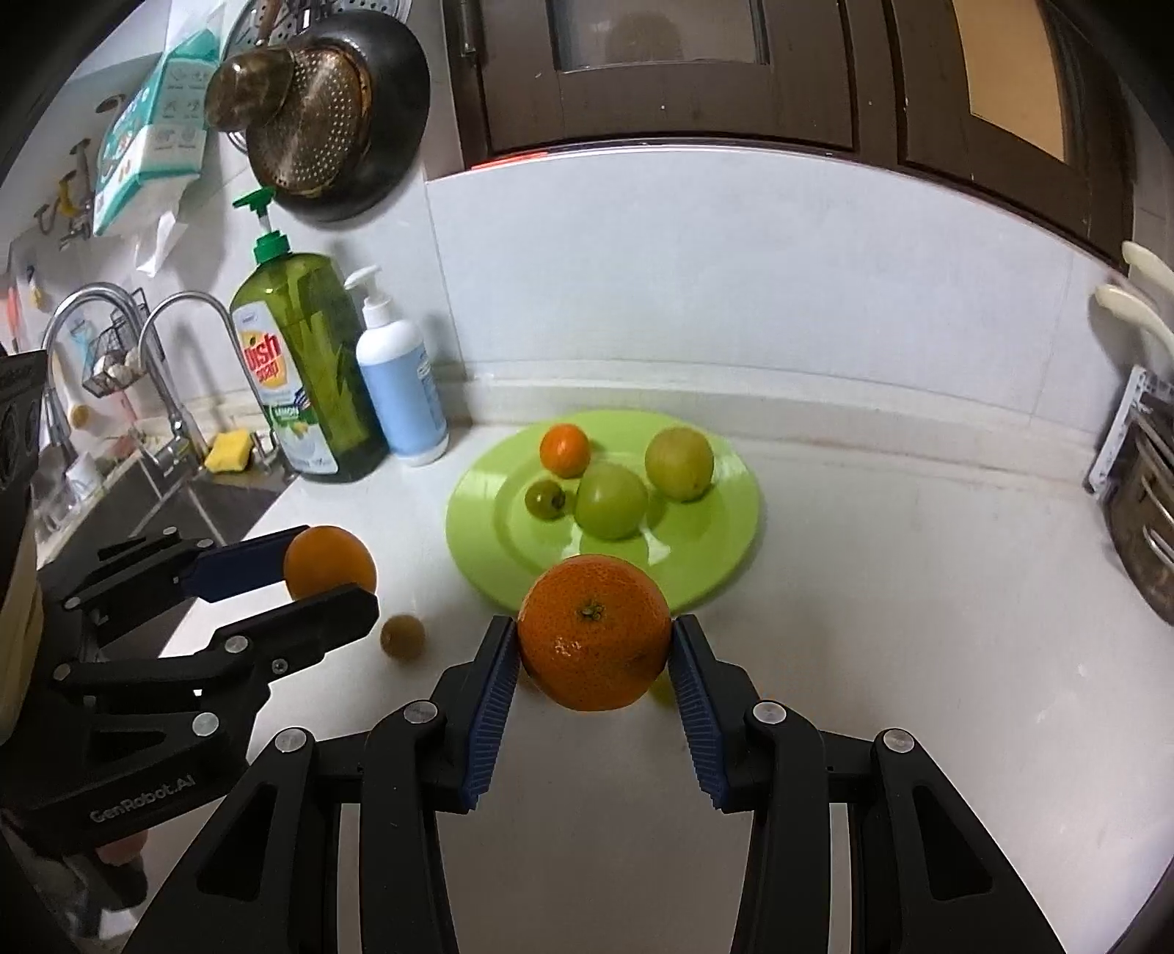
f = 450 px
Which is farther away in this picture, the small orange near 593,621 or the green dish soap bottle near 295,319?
green dish soap bottle
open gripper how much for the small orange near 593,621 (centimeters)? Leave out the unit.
3.8
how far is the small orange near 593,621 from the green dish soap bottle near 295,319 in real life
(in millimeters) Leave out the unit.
353
